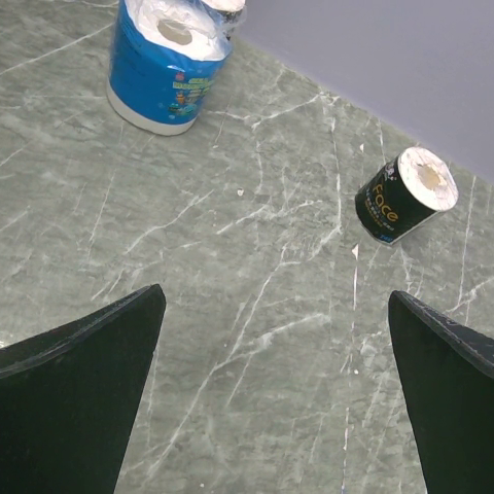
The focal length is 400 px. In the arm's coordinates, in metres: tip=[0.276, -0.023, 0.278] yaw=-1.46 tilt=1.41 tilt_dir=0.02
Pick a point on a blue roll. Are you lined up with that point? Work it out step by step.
Blue roll: at (171, 50)
Where the gripper would land, going straight down: (136, 395)
Offset right in the image ≈ -0.047 m, after correcting for the viewing angle (in raw pixels, the point is right of the landing spot)
Offset up in the image ≈ 0.292 m
Image right, in the arm's axes = (cos(yaw), sin(yaw)) = (cos(-1.46), sin(-1.46)) = (0.111, -0.994)
Image up, in the arm's axes = (-sin(yaw), cos(yaw)) = (0.994, 0.111)
Move = offset right × image right + offset up × image up = -0.047 × (0.111, -0.994) + 0.292 × (0.994, 0.111) = (0.285, 0.079) m
New position = tip + move = (0.276, -0.023) + (0.285, 0.079) = (0.561, 0.056) m
Distance to move = √(0.285² + 0.079²) = 0.296 m
Lined up (within 0.02 m)? 0.296 ≥ 0.02, so no
